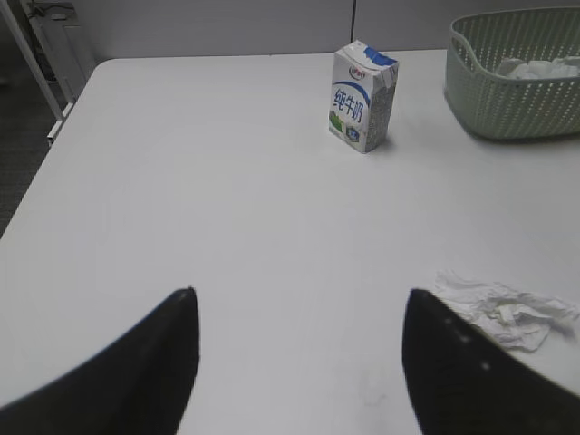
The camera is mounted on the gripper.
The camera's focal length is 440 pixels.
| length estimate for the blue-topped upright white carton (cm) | 11.4 |
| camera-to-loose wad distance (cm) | 36.5 |
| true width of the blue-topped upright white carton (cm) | 6.9 |
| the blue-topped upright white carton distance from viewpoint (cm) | 47.4 |
